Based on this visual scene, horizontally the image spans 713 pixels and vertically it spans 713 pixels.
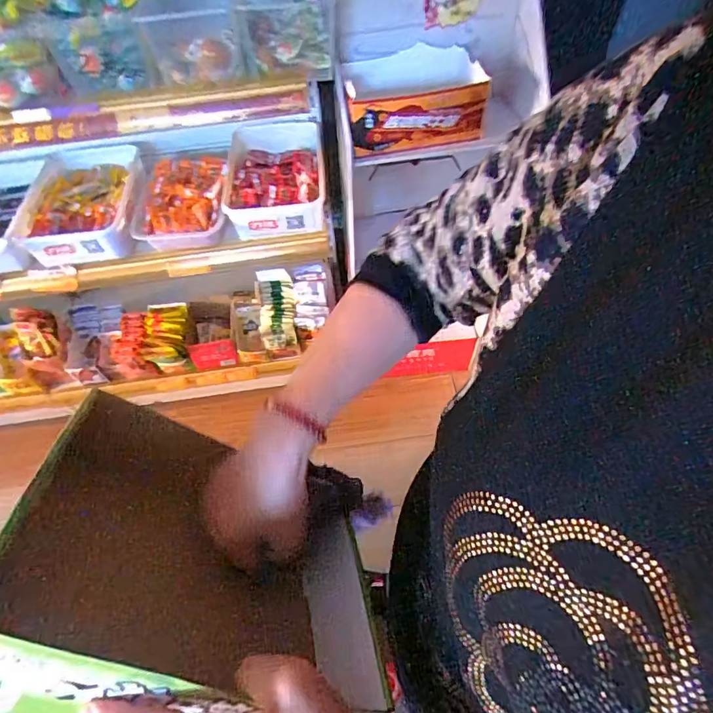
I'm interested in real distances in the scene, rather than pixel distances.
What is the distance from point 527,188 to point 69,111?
0.925 metres

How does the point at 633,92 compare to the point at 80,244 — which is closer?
the point at 633,92

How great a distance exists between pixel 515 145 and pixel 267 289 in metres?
1.205

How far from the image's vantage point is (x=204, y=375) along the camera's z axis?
4.734 ft

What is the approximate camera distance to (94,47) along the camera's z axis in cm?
81.0

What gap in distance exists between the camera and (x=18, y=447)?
147.6cm

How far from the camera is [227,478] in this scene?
1.197ft

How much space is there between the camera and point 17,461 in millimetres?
1439

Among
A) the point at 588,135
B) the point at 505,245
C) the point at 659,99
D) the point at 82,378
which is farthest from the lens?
the point at 82,378

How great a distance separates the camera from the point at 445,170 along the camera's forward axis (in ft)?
4.416

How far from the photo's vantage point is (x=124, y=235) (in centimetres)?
106.2

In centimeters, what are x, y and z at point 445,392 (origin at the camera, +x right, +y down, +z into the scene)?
(29.5, 12.1, 152.8)

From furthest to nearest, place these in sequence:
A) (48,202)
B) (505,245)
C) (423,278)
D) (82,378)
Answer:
(82,378) > (48,202) > (423,278) > (505,245)

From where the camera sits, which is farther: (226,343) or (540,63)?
(226,343)

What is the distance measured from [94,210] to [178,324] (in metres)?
0.360

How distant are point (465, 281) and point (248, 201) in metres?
0.923

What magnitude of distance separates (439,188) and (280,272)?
0.537 m

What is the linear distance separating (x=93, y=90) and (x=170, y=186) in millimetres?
292

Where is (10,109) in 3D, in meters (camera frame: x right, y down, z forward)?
(-0.630, -0.450, 0.838)

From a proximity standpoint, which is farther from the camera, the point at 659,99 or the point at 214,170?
the point at 214,170

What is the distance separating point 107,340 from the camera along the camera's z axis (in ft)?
4.555

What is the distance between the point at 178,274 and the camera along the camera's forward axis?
44.78 inches

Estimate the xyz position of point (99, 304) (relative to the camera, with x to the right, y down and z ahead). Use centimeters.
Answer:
(-77.7, -15.7, 138.8)
